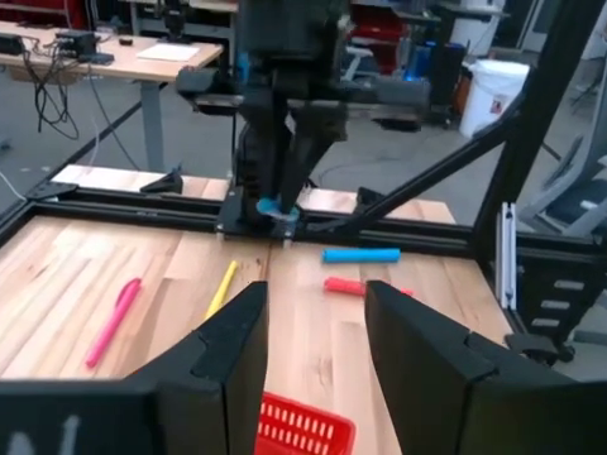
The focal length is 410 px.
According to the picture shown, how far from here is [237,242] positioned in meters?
0.65

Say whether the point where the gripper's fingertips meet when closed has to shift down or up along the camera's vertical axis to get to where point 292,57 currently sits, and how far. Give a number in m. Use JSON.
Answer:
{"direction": "up", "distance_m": 0.134}

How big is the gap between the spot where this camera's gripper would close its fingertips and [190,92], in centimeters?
23.9

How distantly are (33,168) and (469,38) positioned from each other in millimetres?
3661

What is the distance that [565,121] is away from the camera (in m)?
3.89

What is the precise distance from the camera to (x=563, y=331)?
0.74 meters

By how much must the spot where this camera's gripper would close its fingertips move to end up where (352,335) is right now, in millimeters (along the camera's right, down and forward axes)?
(55, 114, 399)

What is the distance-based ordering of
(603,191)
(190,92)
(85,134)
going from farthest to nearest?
(85,134) → (603,191) → (190,92)

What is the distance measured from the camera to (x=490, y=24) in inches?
144.60

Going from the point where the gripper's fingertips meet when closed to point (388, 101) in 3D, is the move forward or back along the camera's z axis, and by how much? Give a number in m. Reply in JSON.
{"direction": "forward", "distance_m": 0.160}

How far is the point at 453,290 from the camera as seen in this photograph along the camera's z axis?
0.61 meters

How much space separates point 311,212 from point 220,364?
0.64 metres

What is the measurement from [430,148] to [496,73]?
2.689 ft

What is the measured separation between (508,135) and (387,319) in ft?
1.85

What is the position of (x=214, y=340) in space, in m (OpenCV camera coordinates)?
(-0.016, 0.020, 0.071)

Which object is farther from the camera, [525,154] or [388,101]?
[525,154]

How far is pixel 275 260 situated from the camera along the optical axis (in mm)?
616

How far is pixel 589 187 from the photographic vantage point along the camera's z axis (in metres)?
1.54

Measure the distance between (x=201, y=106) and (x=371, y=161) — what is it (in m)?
2.96

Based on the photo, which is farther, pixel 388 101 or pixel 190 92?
pixel 190 92

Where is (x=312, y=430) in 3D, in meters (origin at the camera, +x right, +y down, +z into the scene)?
(0.008, 0.182, 0.364)

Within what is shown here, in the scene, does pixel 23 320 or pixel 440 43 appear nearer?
pixel 23 320

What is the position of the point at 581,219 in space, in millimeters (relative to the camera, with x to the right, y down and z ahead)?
(917, -27, 1395)

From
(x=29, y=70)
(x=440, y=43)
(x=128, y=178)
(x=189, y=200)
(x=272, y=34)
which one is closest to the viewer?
(x=272, y=34)

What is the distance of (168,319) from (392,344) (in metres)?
0.46

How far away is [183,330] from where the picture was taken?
48.6 cm

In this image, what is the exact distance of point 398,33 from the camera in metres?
4.18
